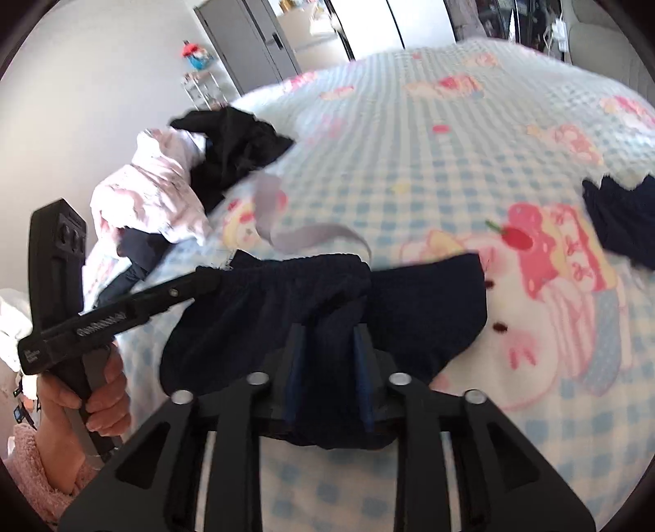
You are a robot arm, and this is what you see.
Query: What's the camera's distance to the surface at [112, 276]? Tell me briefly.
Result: About 425mm.
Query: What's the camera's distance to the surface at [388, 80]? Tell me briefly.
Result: About 575mm.
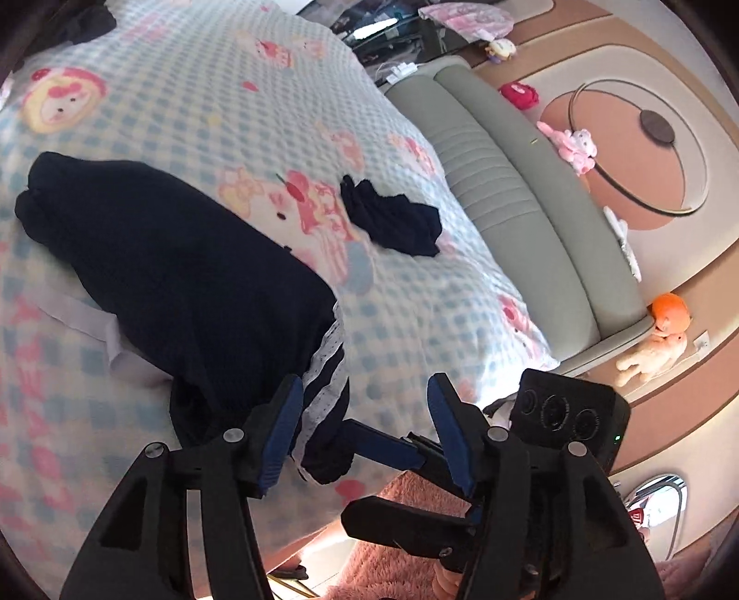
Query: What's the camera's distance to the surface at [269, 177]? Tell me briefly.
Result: About 288mm.
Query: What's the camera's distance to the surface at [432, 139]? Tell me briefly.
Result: About 968mm.
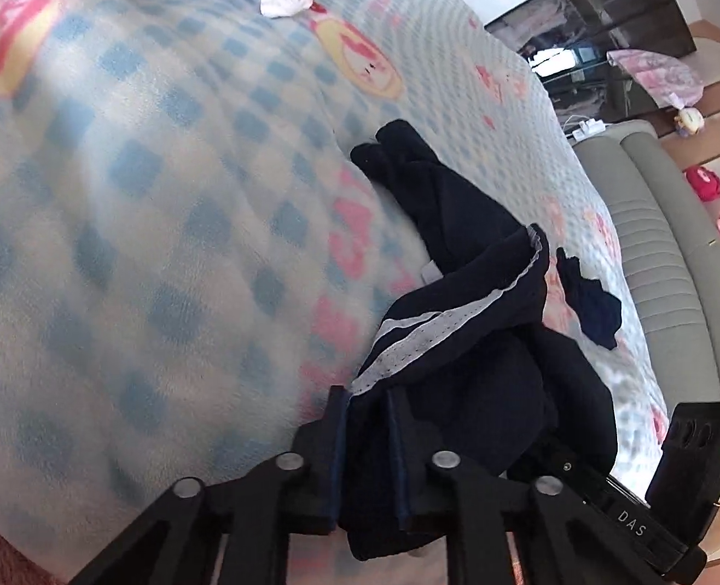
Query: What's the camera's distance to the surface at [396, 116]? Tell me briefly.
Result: About 235mm.
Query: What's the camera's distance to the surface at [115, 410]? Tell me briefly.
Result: About 66mm.
